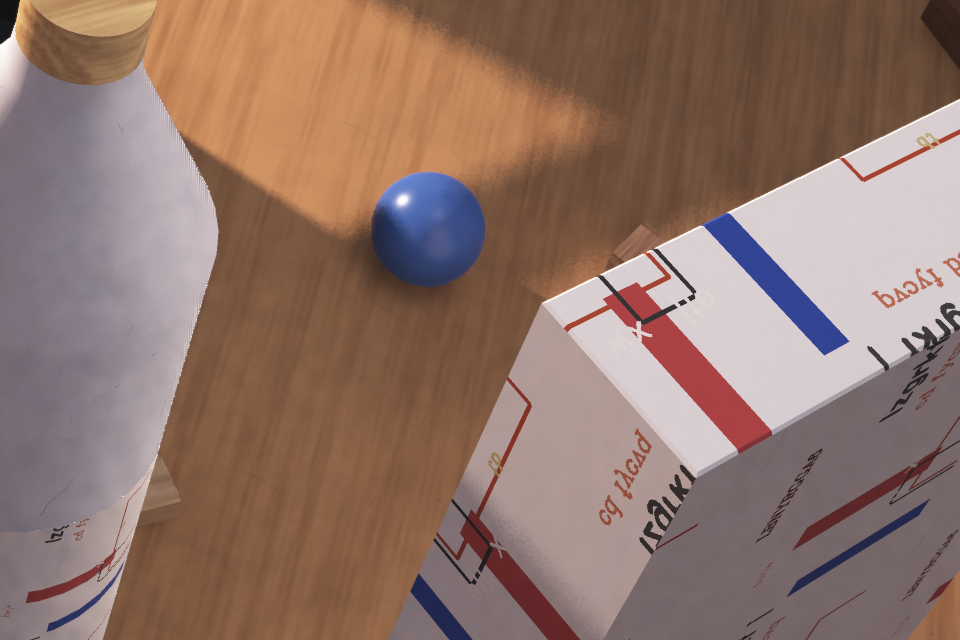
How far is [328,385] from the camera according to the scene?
929 millimetres

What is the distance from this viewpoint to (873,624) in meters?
0.800

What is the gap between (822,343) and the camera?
588 mm

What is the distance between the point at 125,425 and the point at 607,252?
383mm

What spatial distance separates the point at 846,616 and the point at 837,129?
366 mm

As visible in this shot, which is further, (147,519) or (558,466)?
(147,519)

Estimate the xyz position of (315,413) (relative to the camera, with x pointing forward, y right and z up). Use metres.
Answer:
(0.920, -0.059, -0.033)

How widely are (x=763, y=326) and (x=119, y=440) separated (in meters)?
0.175

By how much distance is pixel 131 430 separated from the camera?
65.9 centimetres

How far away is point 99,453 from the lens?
2.155ft

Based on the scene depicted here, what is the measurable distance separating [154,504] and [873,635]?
0.792 ft

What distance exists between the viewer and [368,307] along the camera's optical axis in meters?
0.957

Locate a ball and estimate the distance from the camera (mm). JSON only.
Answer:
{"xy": [428, 229], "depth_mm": 938}

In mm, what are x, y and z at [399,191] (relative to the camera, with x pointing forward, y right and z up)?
(947, -30, 47)

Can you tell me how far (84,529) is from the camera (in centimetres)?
68.5

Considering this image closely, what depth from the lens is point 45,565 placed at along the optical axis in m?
0.689

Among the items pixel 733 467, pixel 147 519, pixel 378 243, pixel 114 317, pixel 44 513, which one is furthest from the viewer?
pixel 378 243
